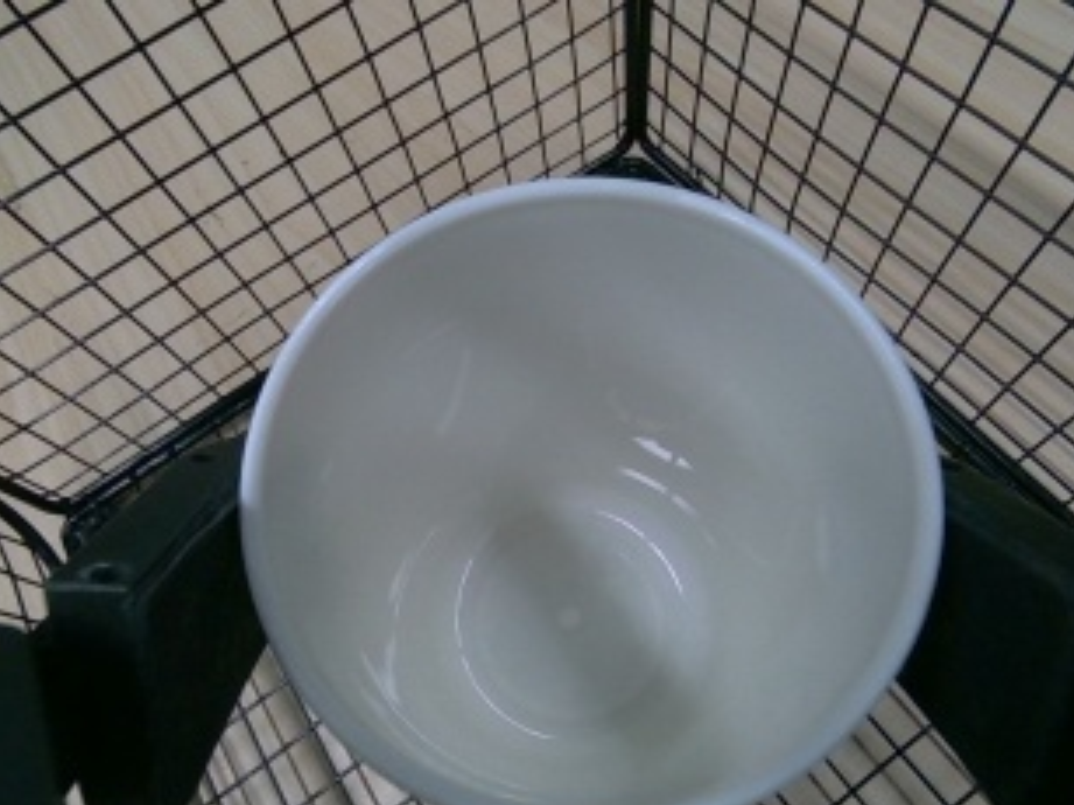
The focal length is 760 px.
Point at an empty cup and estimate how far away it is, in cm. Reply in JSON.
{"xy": [585, 509], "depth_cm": 11.3}
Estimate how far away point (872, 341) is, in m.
0.070
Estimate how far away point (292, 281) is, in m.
0.240
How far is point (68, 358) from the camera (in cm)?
24.0
